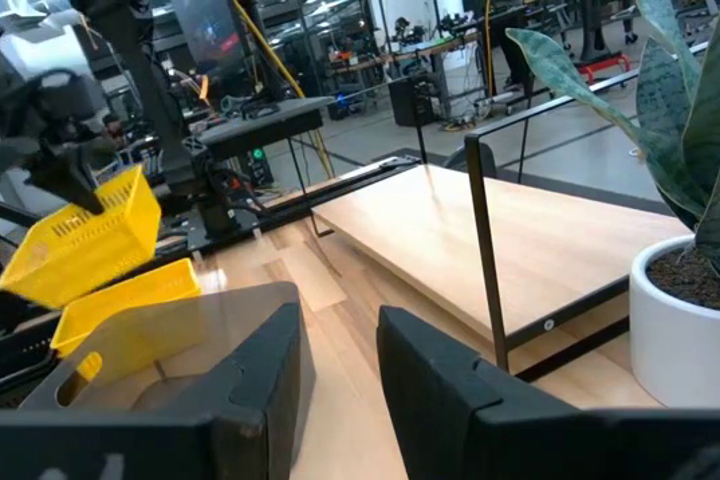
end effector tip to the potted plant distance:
23.6 cm
